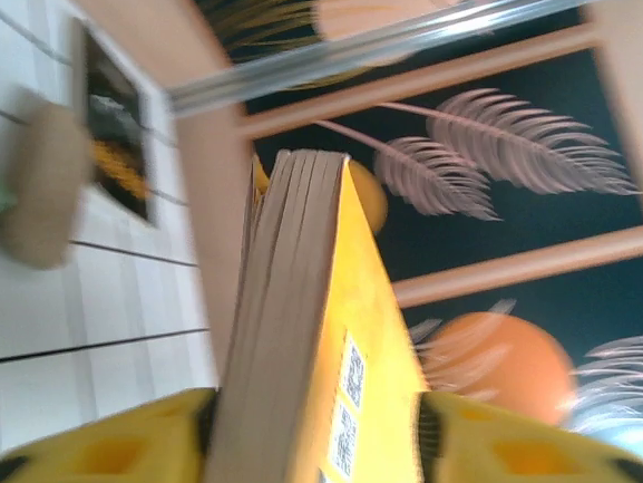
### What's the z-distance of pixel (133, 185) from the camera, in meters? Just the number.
0.520

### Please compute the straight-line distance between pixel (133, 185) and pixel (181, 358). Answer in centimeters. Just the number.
22.9

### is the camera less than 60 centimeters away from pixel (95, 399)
Yes

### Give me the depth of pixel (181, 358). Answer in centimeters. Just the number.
57.0

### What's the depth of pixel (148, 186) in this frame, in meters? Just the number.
0.563

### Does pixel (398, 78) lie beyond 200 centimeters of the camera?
No

